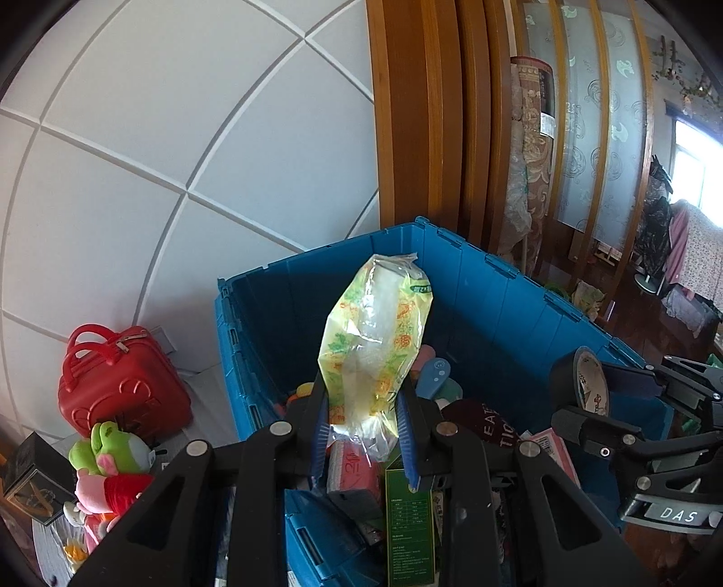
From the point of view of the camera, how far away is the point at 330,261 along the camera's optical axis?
1.660ft

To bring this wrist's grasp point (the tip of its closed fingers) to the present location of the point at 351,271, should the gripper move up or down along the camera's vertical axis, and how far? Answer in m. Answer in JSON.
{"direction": "up", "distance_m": 0.103}

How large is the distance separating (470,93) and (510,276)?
54.3 cm

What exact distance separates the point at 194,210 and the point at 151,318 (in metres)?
0.27

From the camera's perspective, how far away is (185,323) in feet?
1.89

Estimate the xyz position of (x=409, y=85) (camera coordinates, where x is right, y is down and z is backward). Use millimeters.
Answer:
(109, -505, -481)

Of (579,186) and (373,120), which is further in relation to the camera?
(579,186)

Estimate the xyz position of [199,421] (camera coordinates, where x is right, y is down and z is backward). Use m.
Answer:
(-0.373, 0.267, -0.521)

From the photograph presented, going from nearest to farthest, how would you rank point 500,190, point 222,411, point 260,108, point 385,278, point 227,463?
point 227,463
point 385,278
point 260,108
point 222,411
point 500,190

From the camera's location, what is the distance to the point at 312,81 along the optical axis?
468mm

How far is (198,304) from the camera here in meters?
0.58

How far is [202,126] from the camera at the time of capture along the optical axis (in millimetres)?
399

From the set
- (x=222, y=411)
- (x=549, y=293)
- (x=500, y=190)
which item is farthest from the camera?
(x=500, y=190)

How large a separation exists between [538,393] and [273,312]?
486 mm

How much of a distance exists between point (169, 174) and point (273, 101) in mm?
264

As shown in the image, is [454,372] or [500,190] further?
[500,190]

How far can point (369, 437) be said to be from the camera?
12.3 centimetres

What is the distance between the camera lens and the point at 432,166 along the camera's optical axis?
63.0 centimetres

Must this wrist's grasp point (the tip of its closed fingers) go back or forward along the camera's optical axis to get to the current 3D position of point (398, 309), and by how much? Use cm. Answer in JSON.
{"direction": "back", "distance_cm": 2.8}

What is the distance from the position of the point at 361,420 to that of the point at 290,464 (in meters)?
0.05

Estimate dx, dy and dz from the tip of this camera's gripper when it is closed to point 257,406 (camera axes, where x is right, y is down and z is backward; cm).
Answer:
(-9.7, 5.8, -10.4)

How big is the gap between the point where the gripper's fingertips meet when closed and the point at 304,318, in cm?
41.4

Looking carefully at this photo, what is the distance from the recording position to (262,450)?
6.7cm

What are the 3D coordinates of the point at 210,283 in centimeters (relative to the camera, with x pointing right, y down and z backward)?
(-35.0, -5.3, -57.8)

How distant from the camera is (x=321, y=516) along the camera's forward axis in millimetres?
195

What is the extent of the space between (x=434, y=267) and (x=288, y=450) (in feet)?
1.68

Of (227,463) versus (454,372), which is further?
(454,372)
